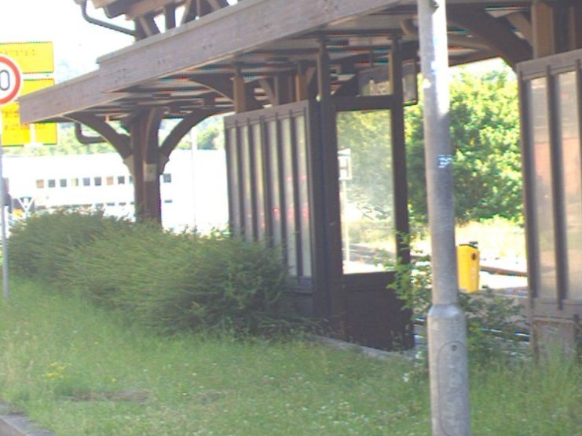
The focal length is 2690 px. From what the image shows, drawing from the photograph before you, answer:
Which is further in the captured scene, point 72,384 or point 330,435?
point 72,384

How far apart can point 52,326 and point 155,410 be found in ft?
30.9

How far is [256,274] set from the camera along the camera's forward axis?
2302 centimetres

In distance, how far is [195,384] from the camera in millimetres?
17582

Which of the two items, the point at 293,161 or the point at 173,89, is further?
the point at 173,89

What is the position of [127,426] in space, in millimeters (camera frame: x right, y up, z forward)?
(-904, -1151, 14910)

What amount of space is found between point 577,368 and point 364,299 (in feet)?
30.6

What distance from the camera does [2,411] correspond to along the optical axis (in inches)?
686

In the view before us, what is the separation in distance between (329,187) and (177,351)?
3.67 m

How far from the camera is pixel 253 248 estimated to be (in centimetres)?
2335

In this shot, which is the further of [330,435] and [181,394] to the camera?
[181,394]

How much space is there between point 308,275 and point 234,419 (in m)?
7.97

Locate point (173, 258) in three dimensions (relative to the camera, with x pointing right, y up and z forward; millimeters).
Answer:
(-1093, -373, 25236)

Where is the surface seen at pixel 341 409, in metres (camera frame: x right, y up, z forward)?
(0.30, -1.15, 16.27)

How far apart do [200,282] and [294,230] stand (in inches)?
129

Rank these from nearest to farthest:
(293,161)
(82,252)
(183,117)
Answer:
1. (293,161)
2. (82,252)
3. (183,117)

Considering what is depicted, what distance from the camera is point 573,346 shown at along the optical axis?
51.9 feet

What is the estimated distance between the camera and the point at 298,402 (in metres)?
16.5

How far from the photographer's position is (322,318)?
2300 centimetres

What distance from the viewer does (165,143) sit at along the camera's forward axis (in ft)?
135

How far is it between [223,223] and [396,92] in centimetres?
229

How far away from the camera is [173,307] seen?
23609 mm

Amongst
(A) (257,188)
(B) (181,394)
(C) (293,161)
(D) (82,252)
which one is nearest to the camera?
(B) (181,394)
